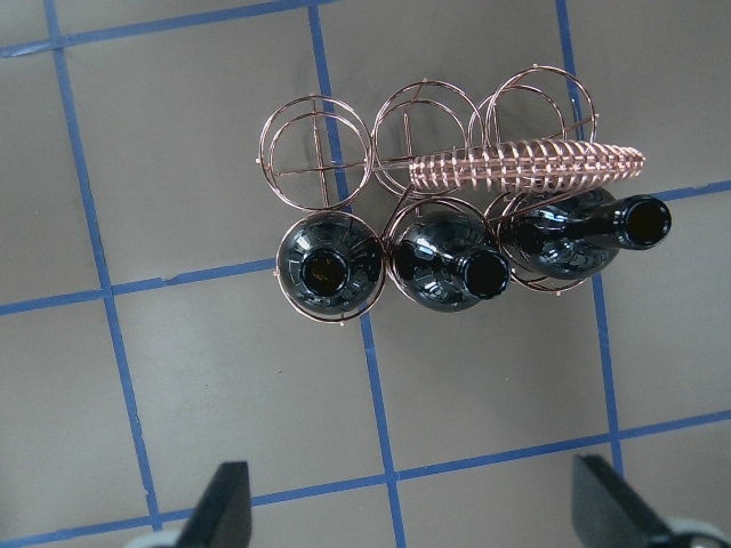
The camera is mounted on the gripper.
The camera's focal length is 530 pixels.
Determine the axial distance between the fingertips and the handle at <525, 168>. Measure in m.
Looks like 0.047 m.
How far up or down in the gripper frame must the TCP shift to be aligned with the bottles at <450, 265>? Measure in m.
Move 0.049 m up.
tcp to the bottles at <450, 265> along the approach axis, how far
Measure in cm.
The bottles at <450, 265>: 15.7 cm.
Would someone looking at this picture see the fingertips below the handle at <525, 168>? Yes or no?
Yes.
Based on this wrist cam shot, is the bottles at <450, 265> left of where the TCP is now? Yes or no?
no
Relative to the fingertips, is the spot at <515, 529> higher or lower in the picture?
The spot at <515, 529> is lower in the picture.
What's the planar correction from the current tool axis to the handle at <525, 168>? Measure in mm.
Move the gripper 47 mm right and 95 mm up.
